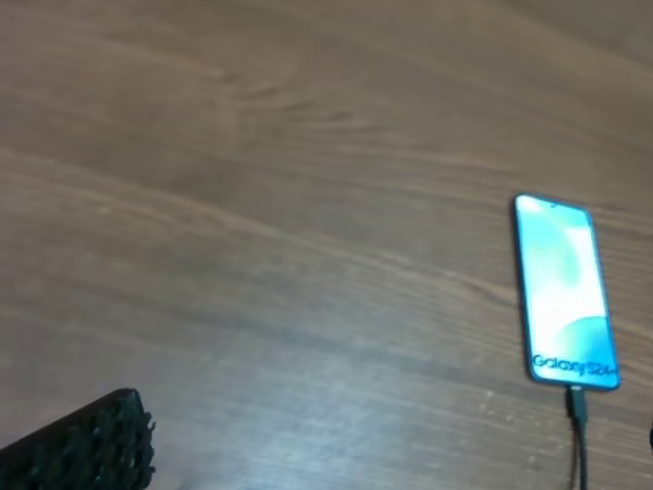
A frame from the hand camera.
Q1. Depth reading at pixel (455,22) (m)? Round it.
A1. Roughly 0.51 meters

Q2. Pixel (495,200) vs pixel (427,31): is the first one farther from the camera? Yes or no?
A2. No

Q3. distance camera pixel (188,188)
(Unit: m) Round it.
A3. Roughly 0.35 meters

Q4. I want the one farther from the camera, pixel (390,144) or pixel (521,48).
A4. Pixel (521,48)

Q5. Pixel (287,238) is less than 0.1 meters from camera, true? Yes or no?
A5. No

Q6. What is the distance between pixel (495,200) and pixel (521,48), measured point to point (m)? Round it.
A6. Roughly 0.22 meters

